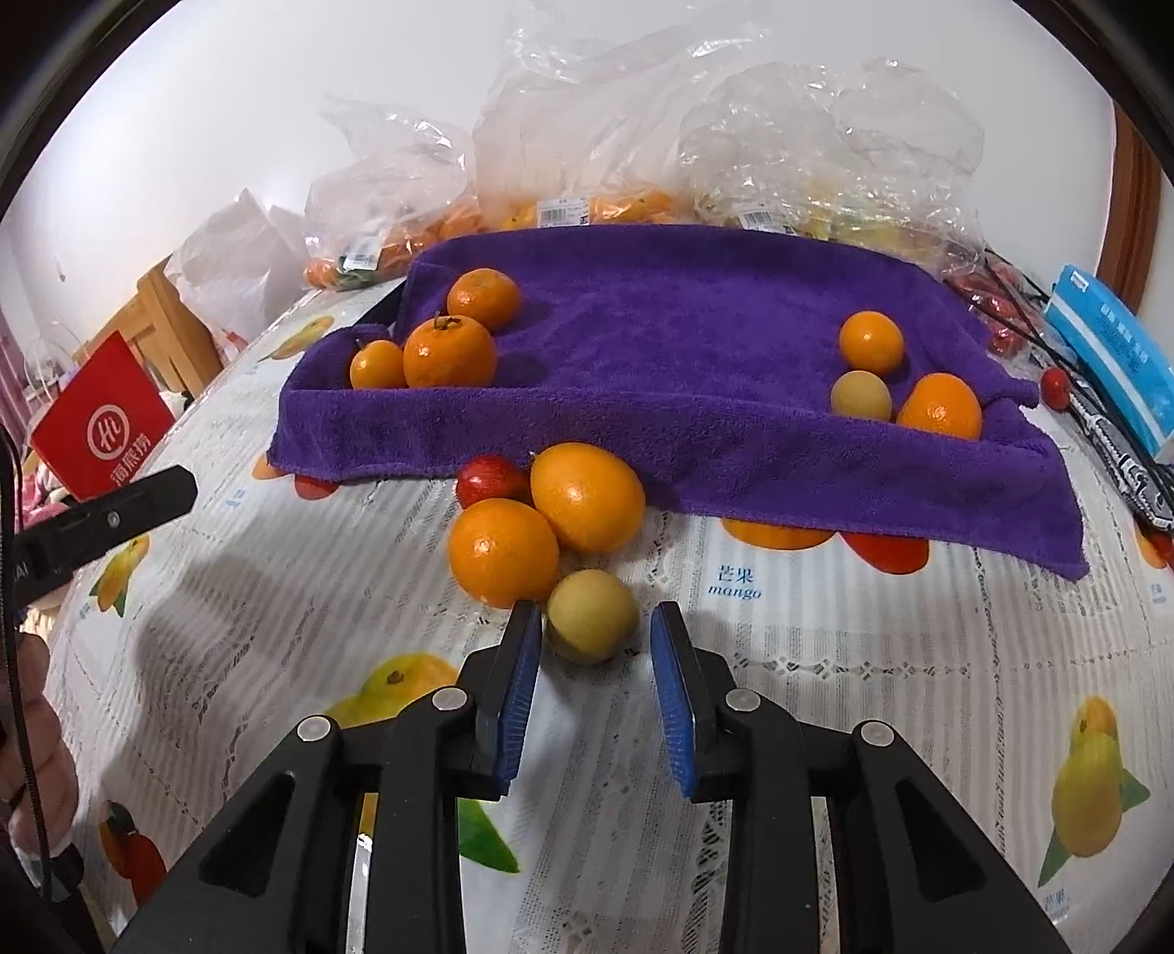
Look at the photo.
Query: Jaw opening for the small yellow fruit seen at x=591, y=615 in mm?
Result: roughly 24mm
Query: what is distance between the purple towel seen at x=683, y=346 and the red fruit seen at x=490, y=479
Give it in mm.
Result: roughly 126mm
Query: i need the depth for the small yellow fruit seen at x=591, y=615
Give it in mm.
Result: roughly 112mm
Query: Work out whether the purple towel seen at x=683, y=346 or the red fruit seen at x=490, y=479 is the more distant one.
Result: the purple towel
